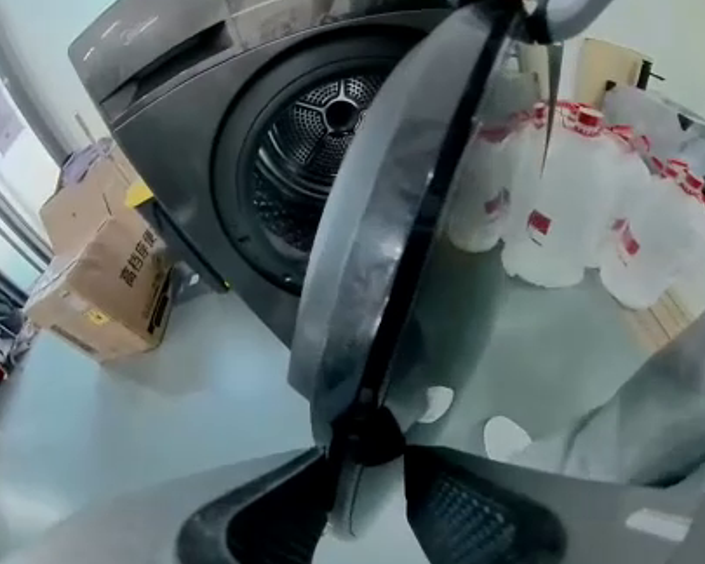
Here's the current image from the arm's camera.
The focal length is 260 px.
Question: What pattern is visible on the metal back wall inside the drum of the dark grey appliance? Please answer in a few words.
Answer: Many small round perforations

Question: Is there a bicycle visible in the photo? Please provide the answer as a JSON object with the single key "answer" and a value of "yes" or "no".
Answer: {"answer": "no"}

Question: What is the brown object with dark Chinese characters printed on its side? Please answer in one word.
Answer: Box

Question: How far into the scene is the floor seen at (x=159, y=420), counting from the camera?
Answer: Roughly 74.8 cm.

